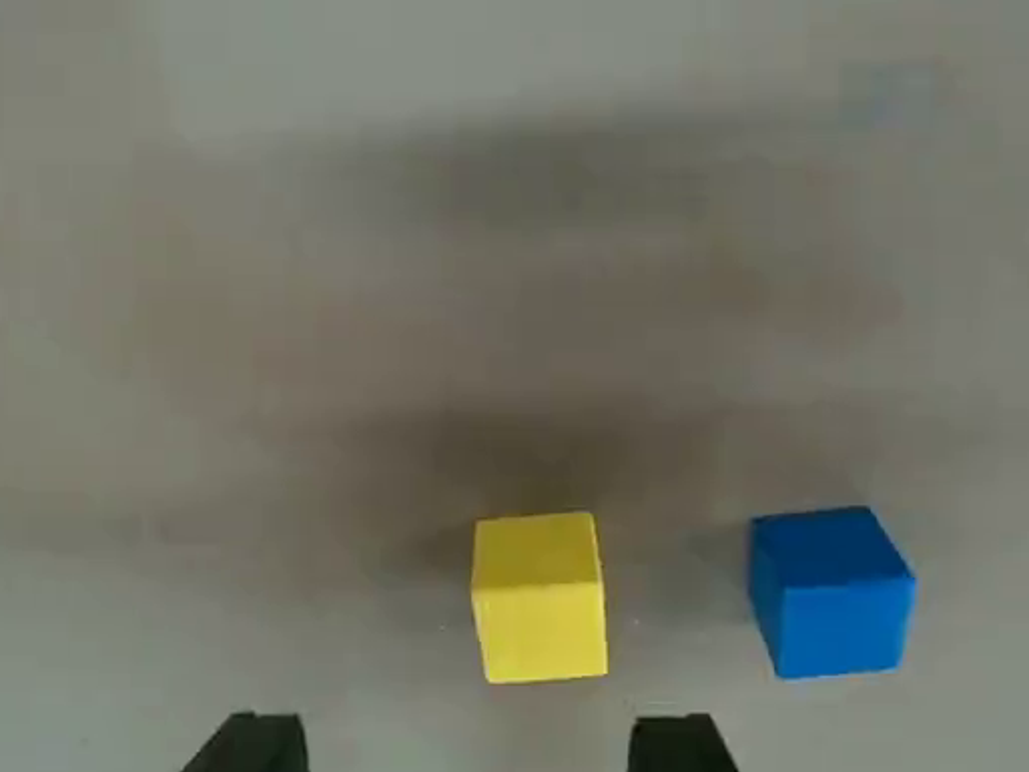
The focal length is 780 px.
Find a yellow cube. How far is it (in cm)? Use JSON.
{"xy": [538, 570], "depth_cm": 29.5}
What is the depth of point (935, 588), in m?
0.353
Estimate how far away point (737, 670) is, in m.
0.380
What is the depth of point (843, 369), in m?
0.295
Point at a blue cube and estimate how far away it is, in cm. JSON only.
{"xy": [831, 582], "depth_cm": 28.9}
